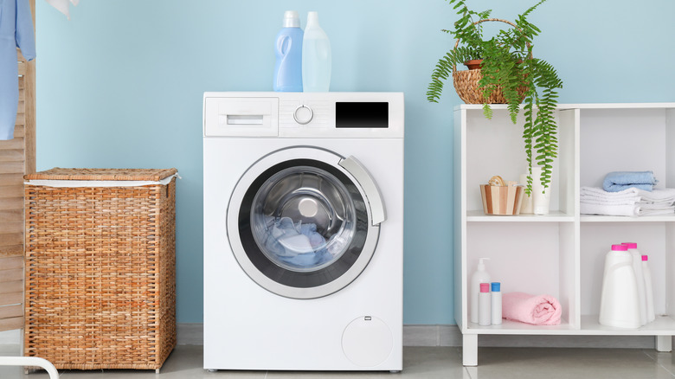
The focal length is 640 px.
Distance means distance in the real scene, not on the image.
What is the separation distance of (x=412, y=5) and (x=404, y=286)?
3.79 feet

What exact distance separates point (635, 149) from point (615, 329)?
2.43 ft

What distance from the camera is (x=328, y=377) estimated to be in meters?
2.24

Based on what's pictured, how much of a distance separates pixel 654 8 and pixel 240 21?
1.68 metres

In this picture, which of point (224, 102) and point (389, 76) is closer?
point (224, 102)

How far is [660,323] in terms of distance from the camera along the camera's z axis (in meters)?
2.45

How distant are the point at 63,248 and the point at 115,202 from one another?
0.81 ft

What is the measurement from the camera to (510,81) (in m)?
2.21

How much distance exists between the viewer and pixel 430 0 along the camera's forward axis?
2.60m

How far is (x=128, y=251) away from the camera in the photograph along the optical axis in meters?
2.25

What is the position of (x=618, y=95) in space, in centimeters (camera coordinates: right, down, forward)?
(114, -38, 260)

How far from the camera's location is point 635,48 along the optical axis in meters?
2.59

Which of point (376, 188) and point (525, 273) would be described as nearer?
point (376, 188)

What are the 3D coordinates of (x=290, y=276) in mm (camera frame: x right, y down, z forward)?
(-162, 299, 2203)

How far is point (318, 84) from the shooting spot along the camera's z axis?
7.70ft

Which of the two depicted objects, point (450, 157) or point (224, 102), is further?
point (450, 157)

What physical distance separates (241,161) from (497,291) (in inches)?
42.1

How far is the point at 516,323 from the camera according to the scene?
244 centimetres

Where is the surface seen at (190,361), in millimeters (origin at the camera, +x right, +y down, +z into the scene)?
(-560, 656, 2445)

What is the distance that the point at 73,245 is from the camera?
7.37 ft

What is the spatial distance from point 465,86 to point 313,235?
78cm
